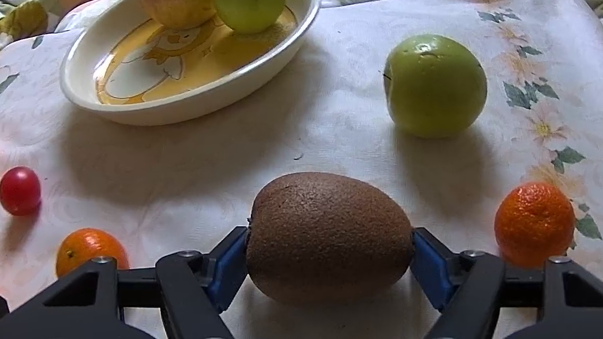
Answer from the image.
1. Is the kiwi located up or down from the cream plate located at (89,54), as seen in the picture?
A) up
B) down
B
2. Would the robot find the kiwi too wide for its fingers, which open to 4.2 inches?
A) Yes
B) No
B
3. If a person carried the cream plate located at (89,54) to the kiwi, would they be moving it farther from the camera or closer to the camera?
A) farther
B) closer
B
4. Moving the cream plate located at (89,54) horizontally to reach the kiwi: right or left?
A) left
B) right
B
